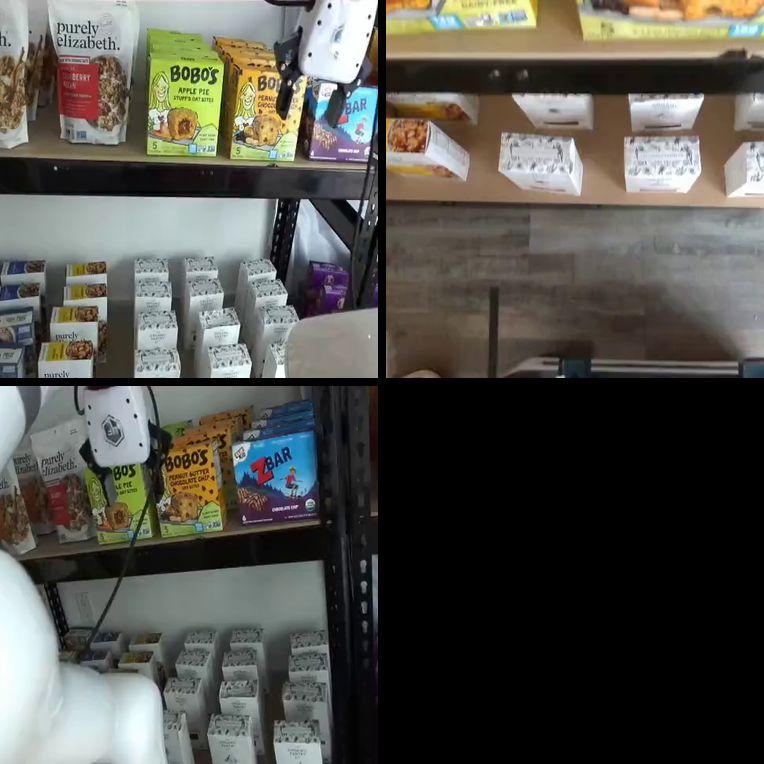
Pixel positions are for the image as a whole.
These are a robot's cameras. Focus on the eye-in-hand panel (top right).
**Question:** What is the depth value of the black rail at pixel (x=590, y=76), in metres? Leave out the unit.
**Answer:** 0.34

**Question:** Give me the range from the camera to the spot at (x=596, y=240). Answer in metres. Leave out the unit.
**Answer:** 1.00

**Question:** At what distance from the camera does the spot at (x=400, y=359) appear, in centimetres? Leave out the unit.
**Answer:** 102

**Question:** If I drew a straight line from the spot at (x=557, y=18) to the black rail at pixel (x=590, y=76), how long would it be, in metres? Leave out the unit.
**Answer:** 0.05

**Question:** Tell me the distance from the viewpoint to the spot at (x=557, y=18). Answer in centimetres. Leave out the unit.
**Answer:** 32

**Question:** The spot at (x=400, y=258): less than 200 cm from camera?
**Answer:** yes

